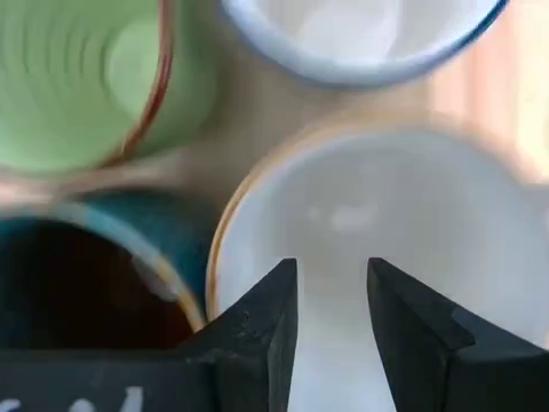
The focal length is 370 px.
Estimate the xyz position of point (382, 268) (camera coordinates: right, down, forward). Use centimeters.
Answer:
(2.8, 1.6, 9.5)

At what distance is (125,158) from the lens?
0.126 meters

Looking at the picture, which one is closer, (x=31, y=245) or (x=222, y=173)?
(x=31, y=245)

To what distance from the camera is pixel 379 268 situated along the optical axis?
95 mm

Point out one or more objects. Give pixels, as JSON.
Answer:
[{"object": "white-lined mug", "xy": [419, 230]}]

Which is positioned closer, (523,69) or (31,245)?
(31,245)

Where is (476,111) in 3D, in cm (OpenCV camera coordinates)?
(13.4, -6.3, 23.6)

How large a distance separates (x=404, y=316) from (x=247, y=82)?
0.580ft

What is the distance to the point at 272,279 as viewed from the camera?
0.090 m

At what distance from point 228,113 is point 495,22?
0.584 feet

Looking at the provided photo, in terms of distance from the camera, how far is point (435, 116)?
0.781 feet

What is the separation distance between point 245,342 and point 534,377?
4.1cm

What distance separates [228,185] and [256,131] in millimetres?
38

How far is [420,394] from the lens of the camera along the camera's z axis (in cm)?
6.7

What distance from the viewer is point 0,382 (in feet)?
0.121

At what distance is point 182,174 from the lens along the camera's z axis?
0.233m

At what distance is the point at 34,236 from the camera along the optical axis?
161mm
